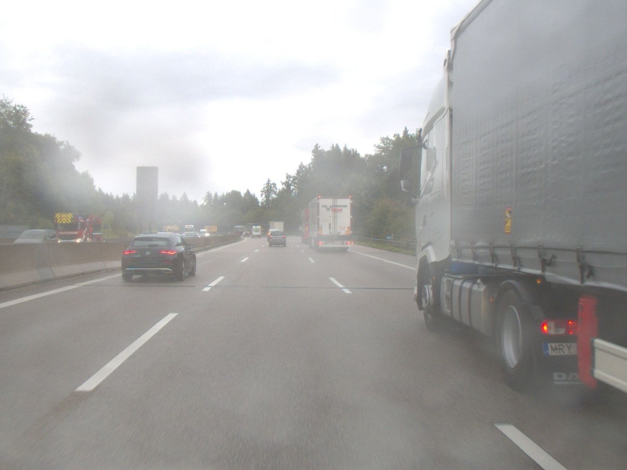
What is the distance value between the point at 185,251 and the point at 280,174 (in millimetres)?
32235

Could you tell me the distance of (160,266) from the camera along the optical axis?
18.3 m

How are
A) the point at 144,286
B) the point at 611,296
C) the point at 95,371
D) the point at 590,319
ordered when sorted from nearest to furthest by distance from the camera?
1. the point at 611,296
2. the point at 590,319
3. the point at 95,371
4. the point at 144,286

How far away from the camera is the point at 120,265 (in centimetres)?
1823

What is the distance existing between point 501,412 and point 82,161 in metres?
62.1

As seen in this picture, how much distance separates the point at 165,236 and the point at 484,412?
13.8 metres

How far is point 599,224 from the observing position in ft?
16.8

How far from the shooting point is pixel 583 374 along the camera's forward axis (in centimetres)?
547

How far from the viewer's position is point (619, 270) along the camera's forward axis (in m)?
4.72

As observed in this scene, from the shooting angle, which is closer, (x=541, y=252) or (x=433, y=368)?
(x=541, y=252)

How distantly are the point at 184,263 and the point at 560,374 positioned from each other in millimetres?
14012

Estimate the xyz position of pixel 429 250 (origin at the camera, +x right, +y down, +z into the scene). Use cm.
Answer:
(187, 24, 1118)

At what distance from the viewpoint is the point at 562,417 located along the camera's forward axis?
555 centimetres

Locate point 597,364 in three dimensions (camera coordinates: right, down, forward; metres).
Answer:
(2.17, 0.94, 5.35)

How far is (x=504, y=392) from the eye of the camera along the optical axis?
5.66m

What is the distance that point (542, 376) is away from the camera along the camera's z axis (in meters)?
5.40

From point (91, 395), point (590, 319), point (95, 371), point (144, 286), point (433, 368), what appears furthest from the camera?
point (144, 286)

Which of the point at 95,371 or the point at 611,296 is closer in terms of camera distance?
the point at 611,296

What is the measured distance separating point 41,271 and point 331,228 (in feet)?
110

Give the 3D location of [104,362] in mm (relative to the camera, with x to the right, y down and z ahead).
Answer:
(-2390, 1392, 7848)

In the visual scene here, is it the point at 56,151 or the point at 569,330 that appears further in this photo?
the point at 56,151

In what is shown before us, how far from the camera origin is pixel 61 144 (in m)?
62.3

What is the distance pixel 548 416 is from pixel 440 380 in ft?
5.55
